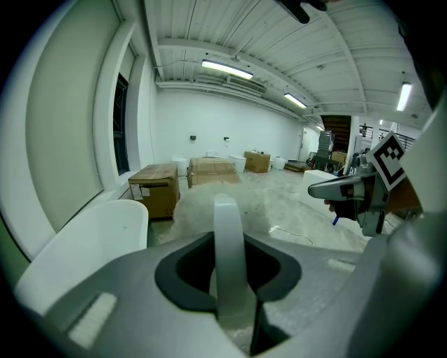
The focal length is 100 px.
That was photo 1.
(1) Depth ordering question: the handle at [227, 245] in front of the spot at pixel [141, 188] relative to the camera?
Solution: Yes.
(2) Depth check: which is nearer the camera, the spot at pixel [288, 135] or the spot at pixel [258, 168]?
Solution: The spot at pixel [258, 168].
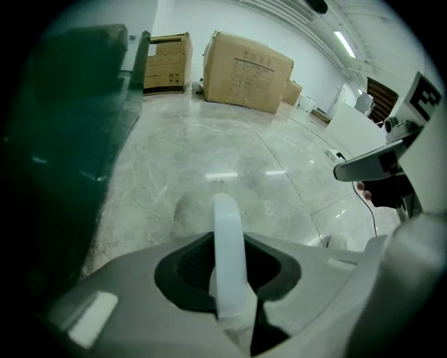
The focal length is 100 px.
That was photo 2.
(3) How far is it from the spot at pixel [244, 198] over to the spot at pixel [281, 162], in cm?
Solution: About 19 centimetres.
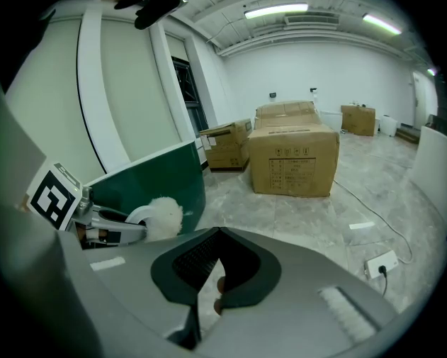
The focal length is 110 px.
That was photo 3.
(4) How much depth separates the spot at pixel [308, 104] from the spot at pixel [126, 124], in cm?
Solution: About 10 centimetres.
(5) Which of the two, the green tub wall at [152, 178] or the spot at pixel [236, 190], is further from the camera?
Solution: The spot at pixel [236, 190].
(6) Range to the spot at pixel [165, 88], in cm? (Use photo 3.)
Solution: About 98 centimetres.
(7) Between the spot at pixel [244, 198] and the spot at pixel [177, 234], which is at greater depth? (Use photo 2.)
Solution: The spot at pixel [244, 198].
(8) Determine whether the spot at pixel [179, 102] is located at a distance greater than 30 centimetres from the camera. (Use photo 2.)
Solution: Yes.
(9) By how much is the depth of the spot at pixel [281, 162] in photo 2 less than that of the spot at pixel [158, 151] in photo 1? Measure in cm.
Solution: 221 centimetres.
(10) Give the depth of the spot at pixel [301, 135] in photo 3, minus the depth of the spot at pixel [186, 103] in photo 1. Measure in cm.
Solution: -196 centimetres.
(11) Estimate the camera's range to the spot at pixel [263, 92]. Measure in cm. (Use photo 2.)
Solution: About 57 centimetres.
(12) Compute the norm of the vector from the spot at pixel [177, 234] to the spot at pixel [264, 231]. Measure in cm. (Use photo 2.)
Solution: About 14 centimetres.
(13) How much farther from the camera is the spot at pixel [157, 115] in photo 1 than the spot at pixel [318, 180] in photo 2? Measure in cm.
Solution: 194 centimetres.
